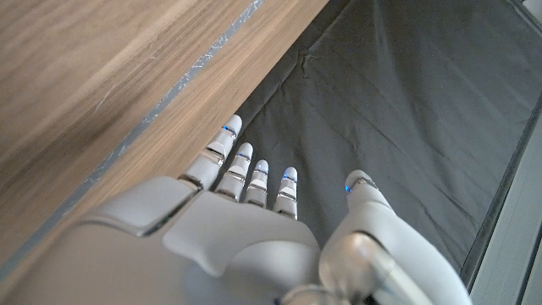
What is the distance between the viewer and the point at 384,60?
24.51 inches

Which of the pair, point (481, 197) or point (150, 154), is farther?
point (481, 197)

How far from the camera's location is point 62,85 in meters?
0.136

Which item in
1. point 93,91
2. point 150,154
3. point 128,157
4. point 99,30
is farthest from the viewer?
point 150,154

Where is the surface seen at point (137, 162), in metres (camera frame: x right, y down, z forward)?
(-0.199, 0.004, 0.274)

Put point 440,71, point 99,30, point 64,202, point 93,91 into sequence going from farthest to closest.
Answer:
point 440,71, point 64,202, point 93,91, point 99,30

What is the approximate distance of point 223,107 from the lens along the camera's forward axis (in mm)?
419

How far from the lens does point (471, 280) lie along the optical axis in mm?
552

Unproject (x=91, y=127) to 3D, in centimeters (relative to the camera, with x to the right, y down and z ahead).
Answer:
(-17.2, -2.8, 17.7)

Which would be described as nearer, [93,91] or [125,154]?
[93,91]

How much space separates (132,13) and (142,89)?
7.1cm

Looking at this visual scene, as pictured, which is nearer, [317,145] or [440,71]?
[317,145]

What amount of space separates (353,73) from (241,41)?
428mm

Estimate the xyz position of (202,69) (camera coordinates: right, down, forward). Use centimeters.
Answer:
(-10.1, -11.8, 26.6)

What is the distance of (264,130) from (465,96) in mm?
699

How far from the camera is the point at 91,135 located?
183mm

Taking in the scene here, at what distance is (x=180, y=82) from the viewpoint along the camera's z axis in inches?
9.61

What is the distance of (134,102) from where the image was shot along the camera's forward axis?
20.1cm

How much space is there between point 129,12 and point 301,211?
1.547 ft

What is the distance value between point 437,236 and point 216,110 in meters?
0.698

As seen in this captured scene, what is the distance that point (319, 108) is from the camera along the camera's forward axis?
56.3 centimetres

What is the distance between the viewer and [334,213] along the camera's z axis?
1.713 feet

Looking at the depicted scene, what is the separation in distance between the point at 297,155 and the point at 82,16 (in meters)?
0.456
